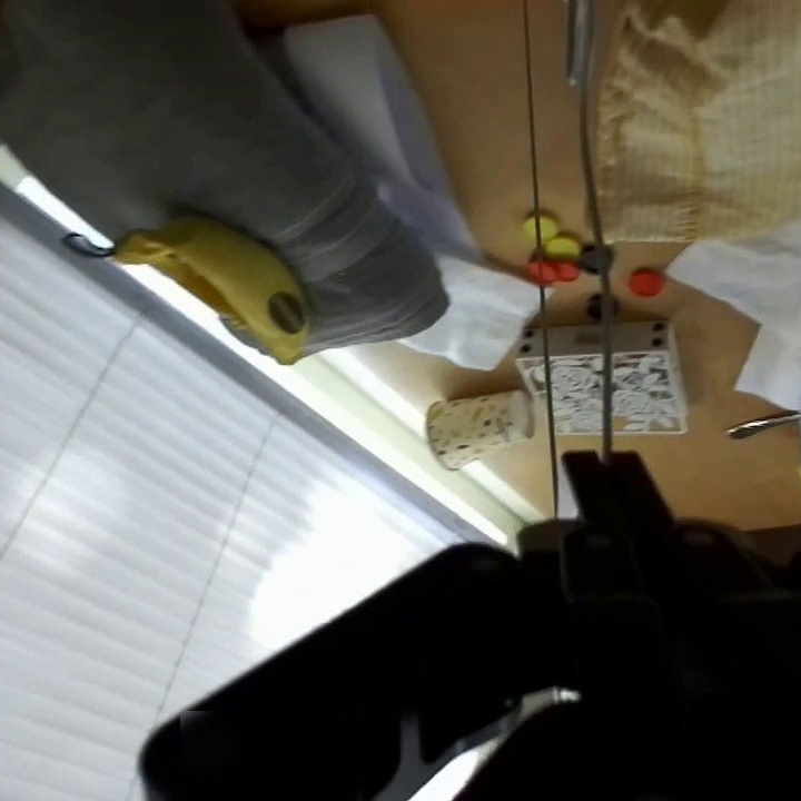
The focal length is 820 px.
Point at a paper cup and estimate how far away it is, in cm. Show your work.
Pixel: (481, 424)
Endpoints: (428, 438), (533, 423)
Apparent size = √((533 - 428)² + (438 - 423)²) = 106 px
Actual size ≈ 12.2 cm
Distance from the camera = focal length × actual size / apparent size = 820 × 12.2 / 106 = 94.4 cm
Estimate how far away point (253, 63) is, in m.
0.601
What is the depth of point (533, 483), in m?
1.123
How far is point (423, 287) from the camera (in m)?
0.710
